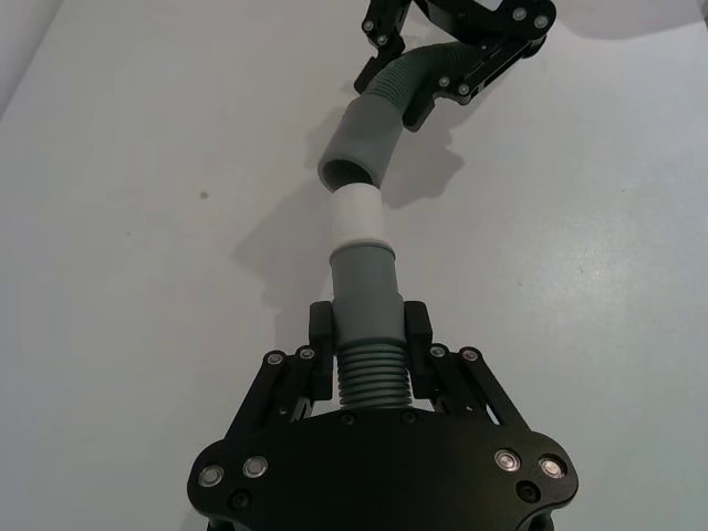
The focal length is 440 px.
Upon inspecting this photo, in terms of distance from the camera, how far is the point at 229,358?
0.198 meters

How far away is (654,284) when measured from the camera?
207 mm

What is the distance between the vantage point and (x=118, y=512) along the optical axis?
0.180m

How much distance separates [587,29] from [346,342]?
0.249 m

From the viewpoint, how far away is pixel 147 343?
203mm

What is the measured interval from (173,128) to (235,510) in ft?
0.765

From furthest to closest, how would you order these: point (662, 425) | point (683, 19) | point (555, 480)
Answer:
point (683, 19), point (662, 425), point (555, 480)

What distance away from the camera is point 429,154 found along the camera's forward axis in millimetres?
241

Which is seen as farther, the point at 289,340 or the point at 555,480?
the point at 289,340

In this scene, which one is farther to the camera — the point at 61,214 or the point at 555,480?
the point at 61,214

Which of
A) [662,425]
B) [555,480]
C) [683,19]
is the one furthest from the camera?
[683,19]

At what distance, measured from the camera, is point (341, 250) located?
0.518ft

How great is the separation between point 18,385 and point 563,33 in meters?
0.351

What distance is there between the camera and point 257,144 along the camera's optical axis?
0.827 feet

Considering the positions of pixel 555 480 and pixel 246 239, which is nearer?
pixel 555 480

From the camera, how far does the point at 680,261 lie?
209 millimetres

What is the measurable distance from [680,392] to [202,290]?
0.727 feet

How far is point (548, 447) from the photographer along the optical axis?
0.330 ft

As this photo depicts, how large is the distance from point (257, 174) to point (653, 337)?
21.5cm

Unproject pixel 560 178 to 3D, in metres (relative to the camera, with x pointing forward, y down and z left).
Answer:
(0.231, -0.047, -0.110)

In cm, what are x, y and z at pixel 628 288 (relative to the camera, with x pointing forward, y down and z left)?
(20.8, 1.0, -13.3)

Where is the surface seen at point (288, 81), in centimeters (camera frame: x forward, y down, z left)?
(26.6, -11.4, 4.0)
